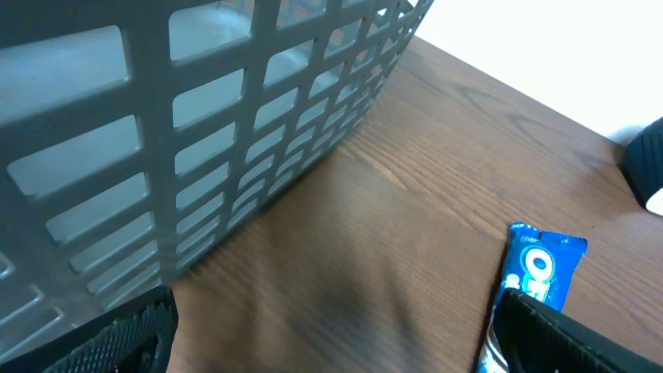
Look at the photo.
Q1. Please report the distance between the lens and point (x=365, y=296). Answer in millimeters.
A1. about 249 millimeters

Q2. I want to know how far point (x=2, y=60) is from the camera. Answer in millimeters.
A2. about 253 millimeters

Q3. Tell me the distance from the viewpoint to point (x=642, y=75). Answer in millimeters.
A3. about 468 millimeters

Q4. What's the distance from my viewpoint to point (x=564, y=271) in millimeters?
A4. about 279 millimeters

